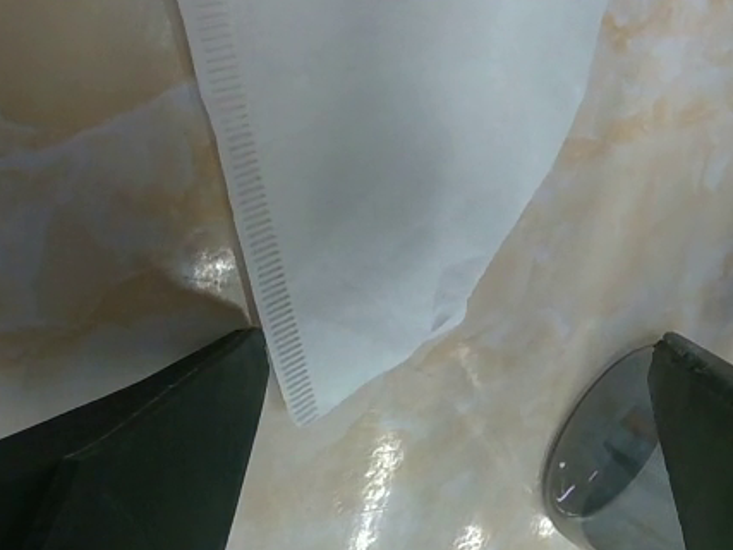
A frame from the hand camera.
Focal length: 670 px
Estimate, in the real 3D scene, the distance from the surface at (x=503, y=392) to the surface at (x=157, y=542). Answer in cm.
Between the surface at (x=503, y=392) and the surface at (x=157, y=542), the distance is 13.7 centimeters.
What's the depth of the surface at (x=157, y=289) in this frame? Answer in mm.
The distance between the lens and the surface at (x=157, y=289) is 139 millimeters.
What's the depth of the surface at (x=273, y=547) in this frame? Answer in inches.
The surface at (x=273, y=547) sits 7.4 inches from the camera.
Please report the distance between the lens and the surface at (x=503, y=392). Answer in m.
From where the picture was taken, the surface at (x=503, y=392) is about 0.218 meters away.
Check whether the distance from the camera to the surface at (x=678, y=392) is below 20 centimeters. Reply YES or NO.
YES.
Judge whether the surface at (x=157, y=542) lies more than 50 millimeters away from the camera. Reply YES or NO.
YES.
